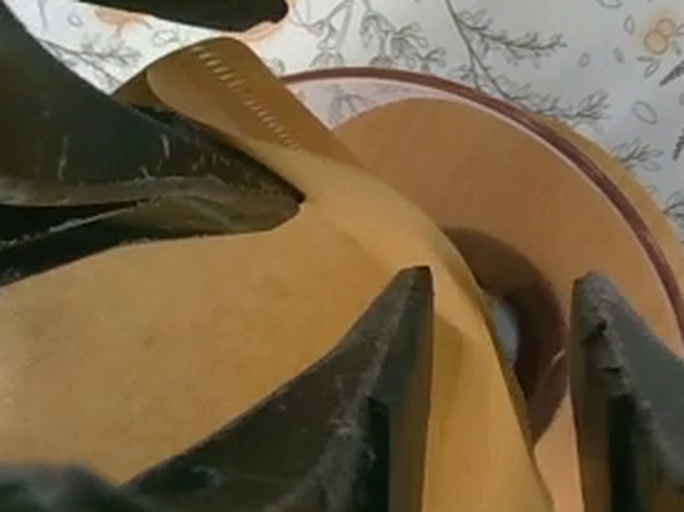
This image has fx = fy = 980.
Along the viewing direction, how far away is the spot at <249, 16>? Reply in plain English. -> The distance from the camera to the spot at <249, 16> is 188 mm.
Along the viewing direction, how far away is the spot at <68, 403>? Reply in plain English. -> The distance from the camera to the spot at <68, 403> is 189 mm.
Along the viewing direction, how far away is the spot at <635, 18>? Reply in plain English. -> The distance from the camera to the spot at <635, 18> is 348 mm.
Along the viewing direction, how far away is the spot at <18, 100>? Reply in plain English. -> The distance from the camera to the spot at <18, 100> is 98 mm.
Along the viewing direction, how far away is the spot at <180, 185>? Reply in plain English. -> The distance from the camera to the spot at <180, 185> is 140 mm.
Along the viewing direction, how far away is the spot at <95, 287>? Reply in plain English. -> The distance from the camera to the spot at <95, 287> is 186 mm.
